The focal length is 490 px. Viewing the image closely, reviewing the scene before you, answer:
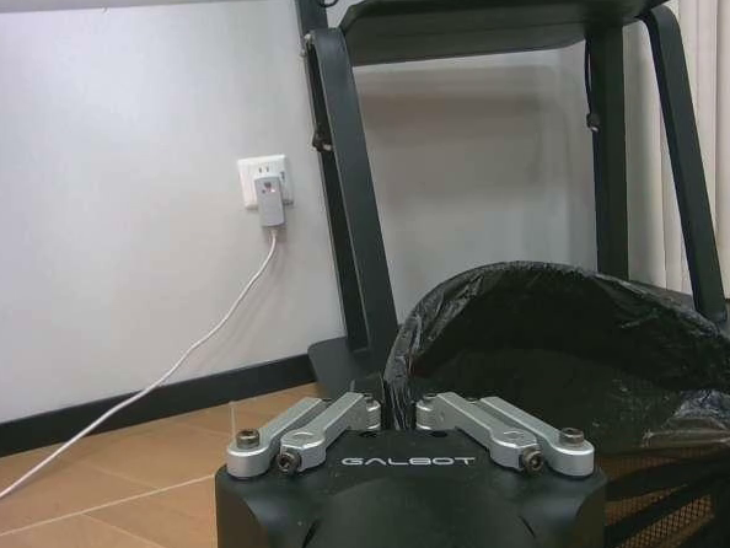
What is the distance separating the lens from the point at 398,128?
35.59 inches

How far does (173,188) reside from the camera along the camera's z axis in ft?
2.683

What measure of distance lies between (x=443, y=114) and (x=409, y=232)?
0.765ft

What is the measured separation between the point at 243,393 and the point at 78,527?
34.1 centimetres

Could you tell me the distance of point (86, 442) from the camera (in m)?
0.815

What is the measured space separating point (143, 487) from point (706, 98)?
45.75 inches

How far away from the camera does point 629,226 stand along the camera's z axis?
38.26 inches

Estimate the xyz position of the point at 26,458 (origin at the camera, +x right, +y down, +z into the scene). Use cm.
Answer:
(-55.7, 30.5, 79.0)

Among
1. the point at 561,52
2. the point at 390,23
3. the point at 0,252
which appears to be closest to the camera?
the point at 390,23

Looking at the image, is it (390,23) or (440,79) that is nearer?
(390,23)

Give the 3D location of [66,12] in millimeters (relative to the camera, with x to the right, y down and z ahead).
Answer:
(-453, -397, 734)

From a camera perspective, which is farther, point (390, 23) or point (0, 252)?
point (0, 252)

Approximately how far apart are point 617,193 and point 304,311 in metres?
0.626

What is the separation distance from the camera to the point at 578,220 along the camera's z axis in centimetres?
104.1

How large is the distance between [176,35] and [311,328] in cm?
55.0

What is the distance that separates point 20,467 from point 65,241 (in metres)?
0.368

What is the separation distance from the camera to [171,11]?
770 mm

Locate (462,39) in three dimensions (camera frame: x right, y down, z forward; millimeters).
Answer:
(150, -359, 740)

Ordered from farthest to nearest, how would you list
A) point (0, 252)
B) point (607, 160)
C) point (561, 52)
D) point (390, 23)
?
point (561, 52) → point (607, 160) → point (0, 252) → point (390, 23)

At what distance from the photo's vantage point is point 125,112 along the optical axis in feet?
2.554

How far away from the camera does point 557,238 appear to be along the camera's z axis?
103.7cm

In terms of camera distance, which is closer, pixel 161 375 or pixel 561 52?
pixel 161 375

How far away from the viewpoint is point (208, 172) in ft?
2.715
